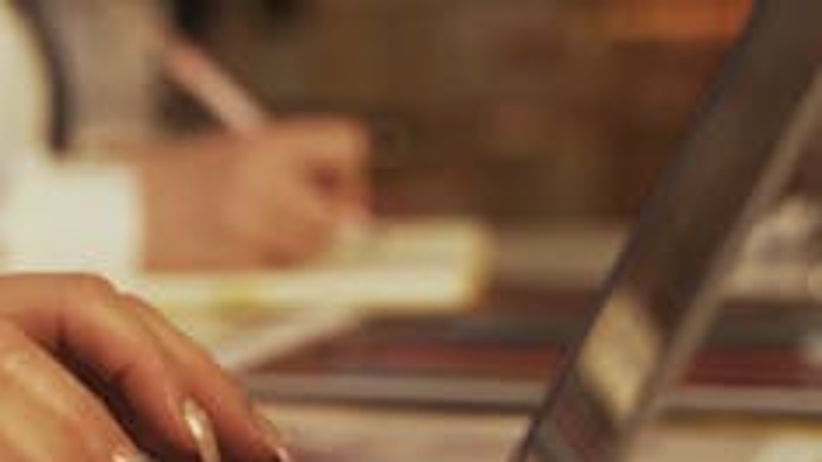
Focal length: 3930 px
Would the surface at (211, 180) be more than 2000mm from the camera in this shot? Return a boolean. False
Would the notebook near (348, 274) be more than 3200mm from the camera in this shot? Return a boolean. False
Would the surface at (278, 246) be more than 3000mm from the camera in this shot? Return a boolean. False
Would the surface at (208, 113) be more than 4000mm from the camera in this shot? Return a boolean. False
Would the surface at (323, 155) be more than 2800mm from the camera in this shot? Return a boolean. False
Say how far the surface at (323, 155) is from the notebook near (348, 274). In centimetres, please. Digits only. 12.3
